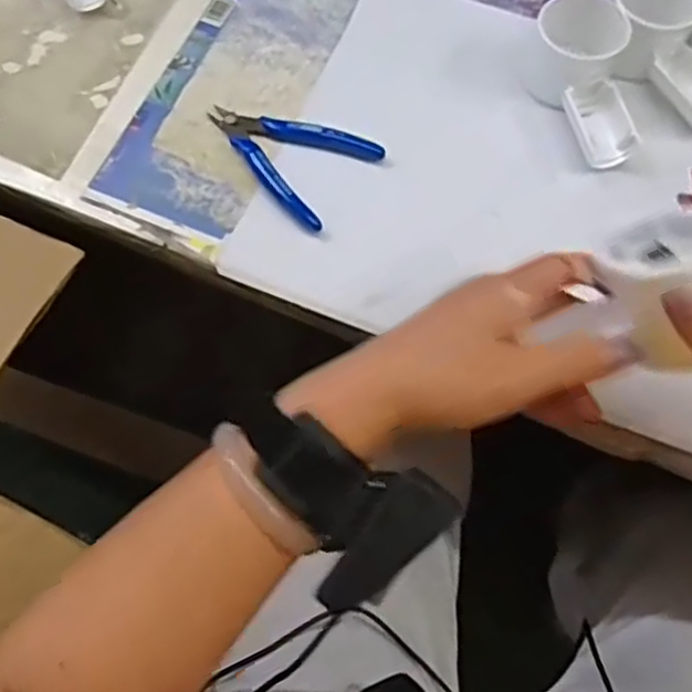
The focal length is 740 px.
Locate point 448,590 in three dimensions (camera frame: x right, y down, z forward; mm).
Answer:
(76, 186, 605)

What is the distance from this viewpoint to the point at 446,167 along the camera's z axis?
50.4 centimetres

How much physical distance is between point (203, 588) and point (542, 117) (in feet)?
1.24

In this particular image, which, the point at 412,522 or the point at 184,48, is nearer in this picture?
the point at 412,522

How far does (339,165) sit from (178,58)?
0.16 meters

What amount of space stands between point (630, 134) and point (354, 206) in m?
0.19

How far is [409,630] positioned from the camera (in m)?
0.55

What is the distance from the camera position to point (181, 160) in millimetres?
489

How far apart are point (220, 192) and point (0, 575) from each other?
26.1 centimetres

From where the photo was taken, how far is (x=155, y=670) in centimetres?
31.5

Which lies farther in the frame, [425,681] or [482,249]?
[425,681]

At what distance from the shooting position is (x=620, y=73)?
0.52 m

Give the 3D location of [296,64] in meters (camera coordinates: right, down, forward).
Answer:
(-0.037, -0.212, 0.531)

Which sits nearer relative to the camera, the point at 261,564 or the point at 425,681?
the point at 261,564

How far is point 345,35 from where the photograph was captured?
0.54 metres

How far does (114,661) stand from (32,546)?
0.376 feet

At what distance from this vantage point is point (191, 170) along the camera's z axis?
0.49 meters

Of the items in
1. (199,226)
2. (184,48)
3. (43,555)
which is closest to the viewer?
(43,555)

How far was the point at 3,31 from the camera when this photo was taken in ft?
1.74

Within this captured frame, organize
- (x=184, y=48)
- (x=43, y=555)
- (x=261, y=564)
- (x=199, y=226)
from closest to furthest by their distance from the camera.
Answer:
(x=261, y=564), (x=43, y=555), (x=199, y=226), (x=184, y=48)

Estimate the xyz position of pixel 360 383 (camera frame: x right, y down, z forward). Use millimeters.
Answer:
(5, 15, 325)

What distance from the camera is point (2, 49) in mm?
523

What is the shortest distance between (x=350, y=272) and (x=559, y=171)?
164 mm
